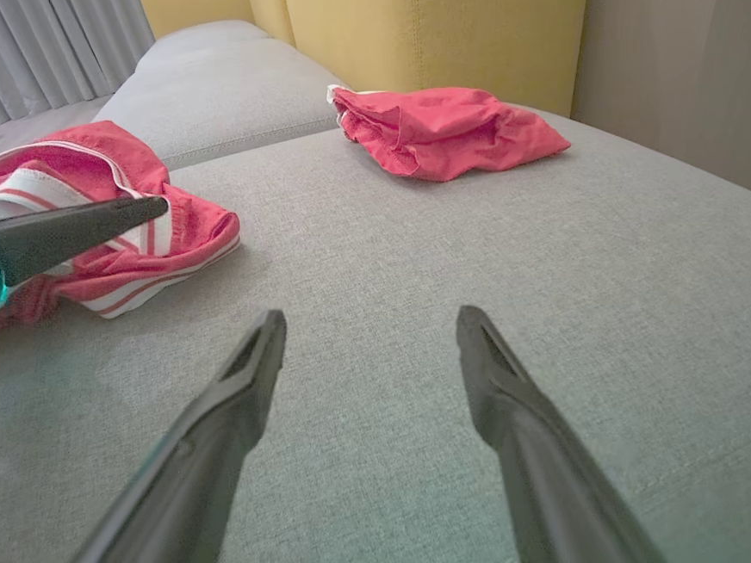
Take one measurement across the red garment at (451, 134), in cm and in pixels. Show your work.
Actual size ≈ 18.2 cm
Edge pixels: (346, 133), (561, 136)
Size in pixels = √((561 − 346)² + (136 − 133)²) = 215 px
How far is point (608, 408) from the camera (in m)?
0.187
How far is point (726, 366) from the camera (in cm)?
19.9
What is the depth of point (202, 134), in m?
0.664
